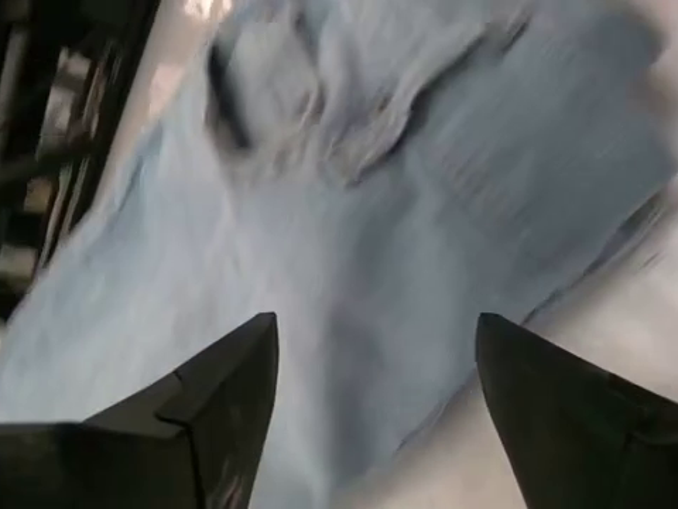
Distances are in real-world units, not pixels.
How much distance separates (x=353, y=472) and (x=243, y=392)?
0.104 meters

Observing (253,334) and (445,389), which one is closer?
(253,334)

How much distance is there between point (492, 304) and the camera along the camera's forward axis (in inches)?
5.58

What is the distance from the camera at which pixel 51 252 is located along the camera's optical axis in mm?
543

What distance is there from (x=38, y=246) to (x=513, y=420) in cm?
61.7

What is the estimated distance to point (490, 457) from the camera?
156 mm

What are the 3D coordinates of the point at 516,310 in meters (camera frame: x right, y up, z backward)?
(0.054, -0.017, -0.139)

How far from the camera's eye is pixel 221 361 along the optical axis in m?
0.076

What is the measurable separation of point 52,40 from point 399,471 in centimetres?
49.7

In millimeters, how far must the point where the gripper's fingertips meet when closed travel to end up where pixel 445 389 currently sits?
51

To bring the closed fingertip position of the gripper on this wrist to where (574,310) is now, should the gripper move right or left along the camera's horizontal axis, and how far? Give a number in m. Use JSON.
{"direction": "right", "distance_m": 0.065}

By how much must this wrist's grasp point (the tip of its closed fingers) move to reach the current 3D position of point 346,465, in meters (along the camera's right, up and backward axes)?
(-0.007, -0.056, -0.052)

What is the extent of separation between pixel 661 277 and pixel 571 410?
0.082 metres

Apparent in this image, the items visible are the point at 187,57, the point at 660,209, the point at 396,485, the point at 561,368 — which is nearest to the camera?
the point at 561,368

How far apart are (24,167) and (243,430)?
19.88 inches

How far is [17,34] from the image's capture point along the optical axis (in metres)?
0.426

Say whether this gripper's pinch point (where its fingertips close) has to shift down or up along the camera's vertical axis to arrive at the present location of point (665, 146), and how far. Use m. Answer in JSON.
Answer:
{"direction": "up", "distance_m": 0.048}

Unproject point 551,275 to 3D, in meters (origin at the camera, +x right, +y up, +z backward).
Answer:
(0.064, -0.006, -0.136)

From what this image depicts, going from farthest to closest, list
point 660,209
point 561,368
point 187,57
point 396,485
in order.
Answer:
point 187,57 > point 396,485 > point 660,209 > point 561,368

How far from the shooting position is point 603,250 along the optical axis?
137mm

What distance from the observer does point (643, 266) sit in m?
0.131

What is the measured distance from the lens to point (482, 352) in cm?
10.1

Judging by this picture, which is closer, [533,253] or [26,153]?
[533,253]

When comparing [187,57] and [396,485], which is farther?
[187,57]

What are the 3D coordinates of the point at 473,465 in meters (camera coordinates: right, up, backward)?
(0.048, -0.075, -0.160)

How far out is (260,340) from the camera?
8.6cm

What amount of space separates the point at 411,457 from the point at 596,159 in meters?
0.126
